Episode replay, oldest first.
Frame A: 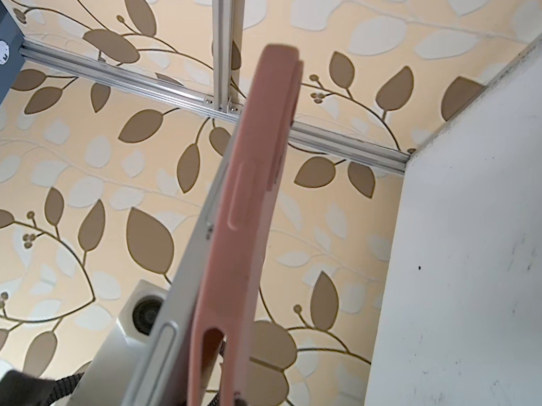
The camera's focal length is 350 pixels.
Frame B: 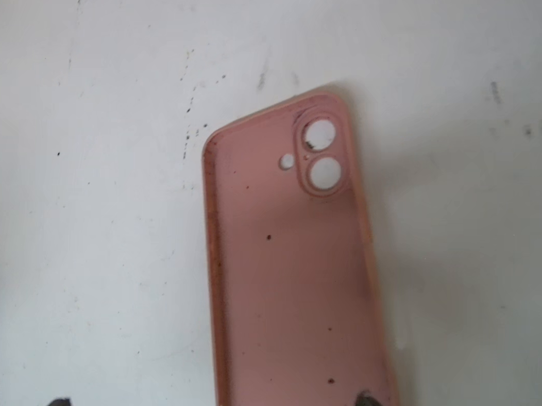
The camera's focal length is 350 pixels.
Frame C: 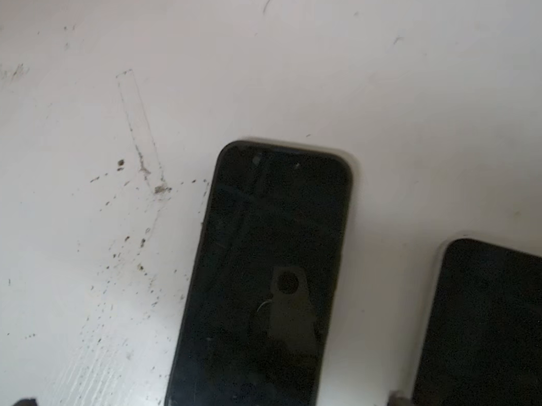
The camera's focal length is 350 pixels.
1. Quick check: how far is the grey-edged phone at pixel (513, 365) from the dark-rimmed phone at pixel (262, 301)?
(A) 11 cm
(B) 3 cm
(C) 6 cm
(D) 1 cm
A
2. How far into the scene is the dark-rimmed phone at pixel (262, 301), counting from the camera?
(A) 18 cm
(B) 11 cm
A
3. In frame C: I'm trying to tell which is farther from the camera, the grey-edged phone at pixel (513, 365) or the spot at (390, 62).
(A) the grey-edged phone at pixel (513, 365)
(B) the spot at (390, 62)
B
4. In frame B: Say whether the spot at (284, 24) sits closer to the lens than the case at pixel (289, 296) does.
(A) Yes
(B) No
B
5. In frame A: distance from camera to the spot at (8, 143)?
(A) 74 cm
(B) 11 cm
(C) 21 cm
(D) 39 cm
A
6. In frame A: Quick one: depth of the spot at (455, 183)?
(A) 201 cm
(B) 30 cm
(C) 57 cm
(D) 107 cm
C
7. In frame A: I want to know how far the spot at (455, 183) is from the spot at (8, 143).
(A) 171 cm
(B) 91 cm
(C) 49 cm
B
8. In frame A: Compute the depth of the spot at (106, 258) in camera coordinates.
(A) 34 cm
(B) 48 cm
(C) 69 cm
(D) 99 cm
C
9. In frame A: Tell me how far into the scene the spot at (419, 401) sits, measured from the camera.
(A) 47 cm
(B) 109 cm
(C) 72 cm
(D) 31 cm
A
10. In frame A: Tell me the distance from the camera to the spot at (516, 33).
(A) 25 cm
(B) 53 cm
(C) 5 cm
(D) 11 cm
B
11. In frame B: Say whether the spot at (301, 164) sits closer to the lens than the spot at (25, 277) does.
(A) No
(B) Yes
B
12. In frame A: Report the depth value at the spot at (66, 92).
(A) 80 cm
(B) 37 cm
A
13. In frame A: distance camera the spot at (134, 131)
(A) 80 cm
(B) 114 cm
A
